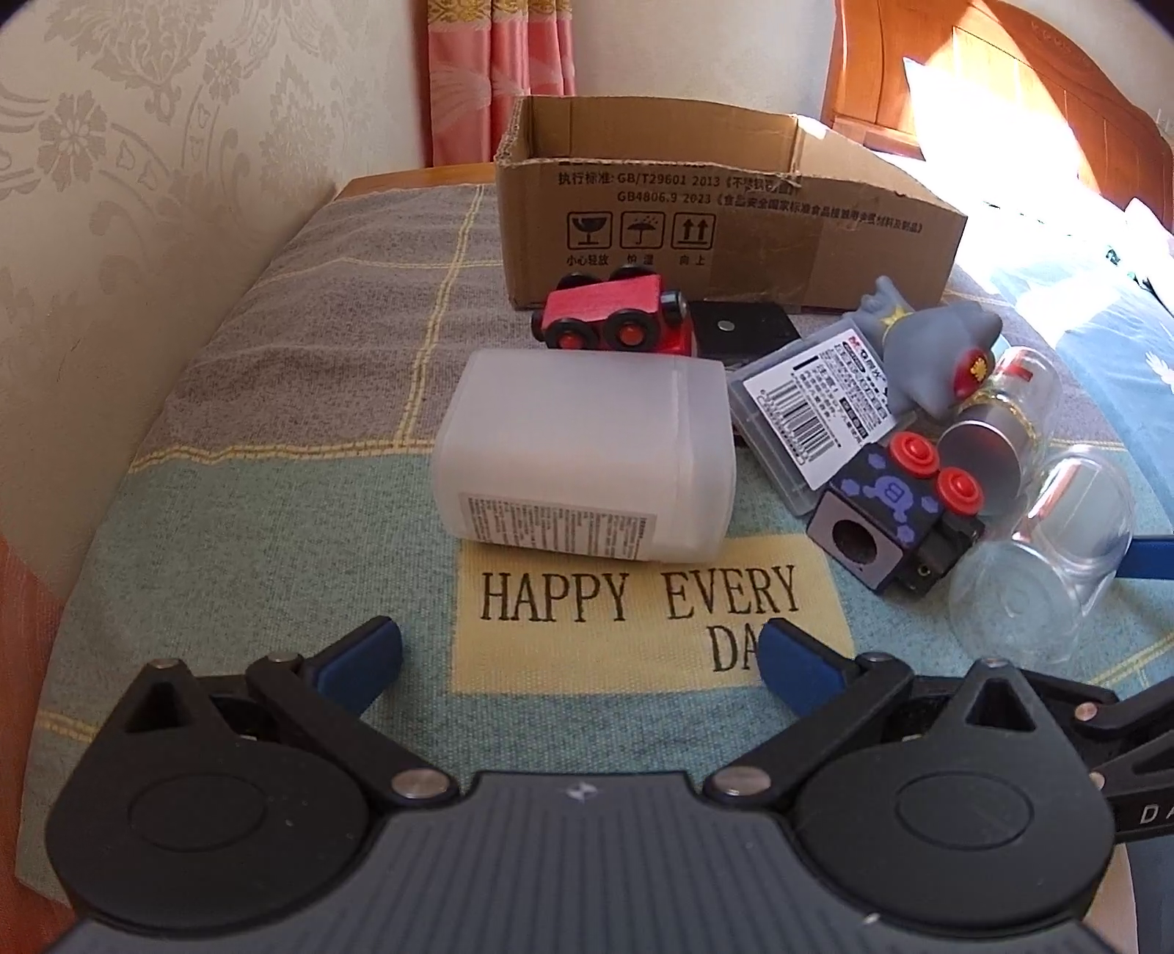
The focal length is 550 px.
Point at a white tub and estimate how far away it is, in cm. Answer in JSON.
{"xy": [580, 456], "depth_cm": 14.4}
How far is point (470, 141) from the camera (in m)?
0.75
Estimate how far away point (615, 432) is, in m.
0.15
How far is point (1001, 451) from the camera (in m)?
0.15
